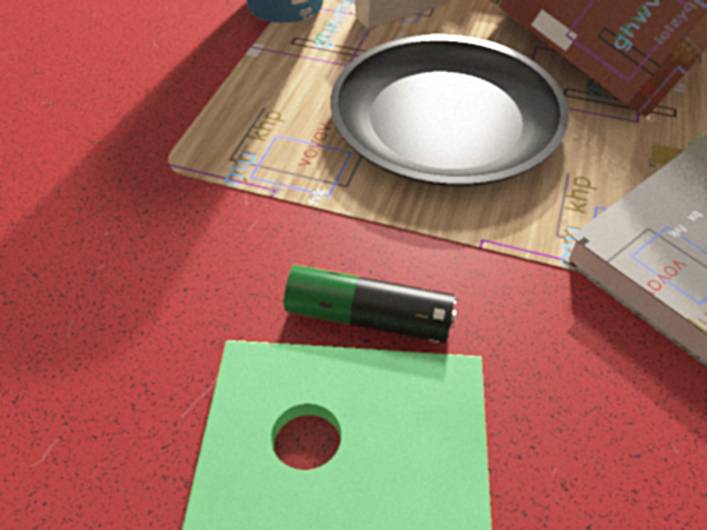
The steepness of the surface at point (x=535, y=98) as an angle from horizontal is 24°.
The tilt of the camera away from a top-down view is 39°.
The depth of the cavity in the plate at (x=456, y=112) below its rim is 0.011 m.
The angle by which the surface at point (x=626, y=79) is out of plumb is 37°.
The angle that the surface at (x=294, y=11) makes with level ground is 78°.
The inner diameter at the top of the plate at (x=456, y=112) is 0.121 m.
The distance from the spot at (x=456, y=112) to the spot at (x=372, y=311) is 0.156 m.
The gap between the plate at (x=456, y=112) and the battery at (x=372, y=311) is 0.066 m.
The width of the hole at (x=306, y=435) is 0.026 m.
